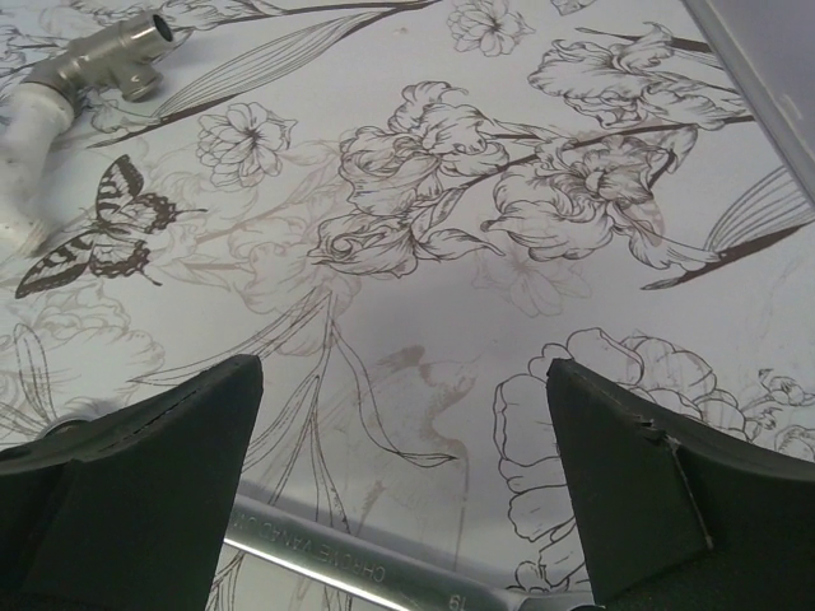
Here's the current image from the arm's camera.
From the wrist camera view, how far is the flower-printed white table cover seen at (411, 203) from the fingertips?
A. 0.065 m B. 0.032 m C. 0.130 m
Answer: C
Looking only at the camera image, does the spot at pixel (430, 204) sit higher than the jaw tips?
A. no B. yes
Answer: B
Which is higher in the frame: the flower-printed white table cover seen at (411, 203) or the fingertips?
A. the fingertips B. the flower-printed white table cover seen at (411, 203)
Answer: B
